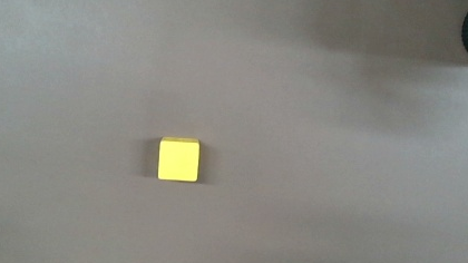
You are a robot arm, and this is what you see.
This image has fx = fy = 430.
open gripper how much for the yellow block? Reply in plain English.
Somewhere near 0.049 m.
